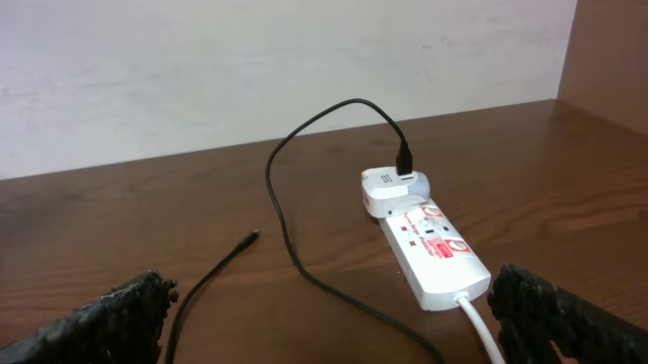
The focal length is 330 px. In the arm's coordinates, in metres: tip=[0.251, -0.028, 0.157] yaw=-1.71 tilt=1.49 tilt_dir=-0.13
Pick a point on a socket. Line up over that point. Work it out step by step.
Socket: at (435, 252)
Going straight down, the gripper lands: below the picture
Offset right in the picture ≈ 0.088 m
Offset up in the picture ≈ 0.167 m
Picture right, in the arm's axes = (cos(yaw), sin(yaw)) = (cos(-1.71), sin(-1.71)) = (-0.139, -0.990)
Picture up, in the arm's axes = (-sin(yaw), cos(yaw)) = (0.990, -0.139)
Move = offset right · picture right + offset up · picture up = 0.088 · (-0.139, -0.990) + 0.167 · (0.990, -0.139) = (0.153, -0.110) m
New position = tip + move = (0.251, -0.028) + (0.153, -0.110) = (0.404, -0.138) m
Distance to move = √(0.153² + (-0.110)²) = 0.188 m
Lined up already (within 0.02 m)? 0.188 ≥ 0.02, so no
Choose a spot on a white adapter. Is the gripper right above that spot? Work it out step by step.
White adapter: at (393, 187)
Going straight down, the gripper lands: below the picture
Offset right in the picture ≈ 0.061 m
Offset up in the picture ≈ 0.236 m
Picture right, in the arm's axes = (cos(yaw), sin(yaw)) = (cos(-1.71), sin(-1.71)) = (-0.139, -0.990)
Picture up, in the arm's axes = (-sin(yaw), cos(yaw)) = (0.990, -0.139)
Move = offset right · picture right + offset up · picture up = 0.061 · (-0.139, -0.990) + 0.236 · (0.990, -0.139) = (0.225, -0.093) m
New position = tip + move = (0.251, -0.028) + (0.225, -0.093) = (0.476, -0.121) m
Distance to move = √(0.225² + (-0.093)²) = 0.243 m
Lined up (within 0.02 m)? 0.243 ≥ 0.02, so no
